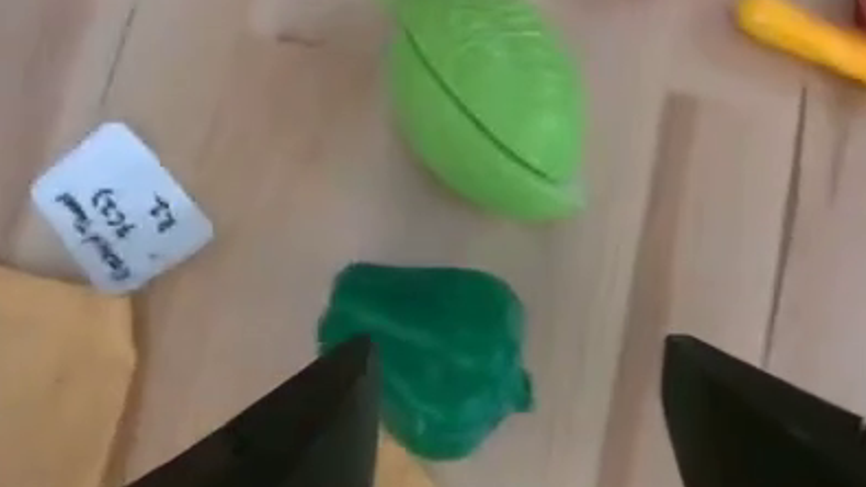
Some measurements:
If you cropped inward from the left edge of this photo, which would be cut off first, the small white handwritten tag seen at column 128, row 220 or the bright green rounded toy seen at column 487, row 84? the small white handwritten tag
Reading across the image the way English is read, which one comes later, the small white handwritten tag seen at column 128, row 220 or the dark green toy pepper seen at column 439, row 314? the dark green toy pepper
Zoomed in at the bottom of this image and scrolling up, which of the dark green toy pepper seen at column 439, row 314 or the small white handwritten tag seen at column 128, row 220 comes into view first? the dark green toy pepper
